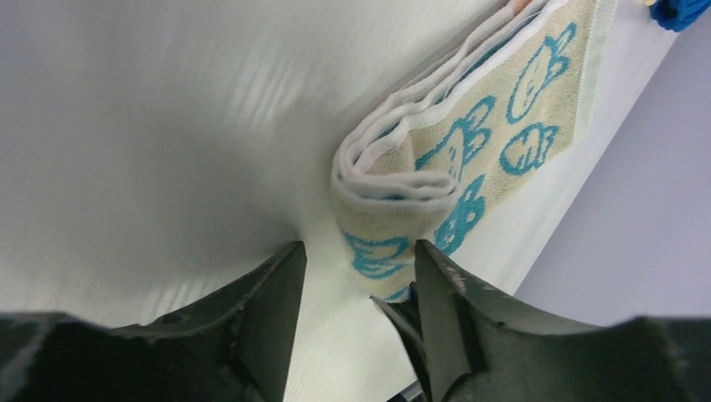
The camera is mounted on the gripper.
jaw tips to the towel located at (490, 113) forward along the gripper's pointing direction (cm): 7
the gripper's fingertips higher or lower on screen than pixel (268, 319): higher
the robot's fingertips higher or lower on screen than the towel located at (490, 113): lower
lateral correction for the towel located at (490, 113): right
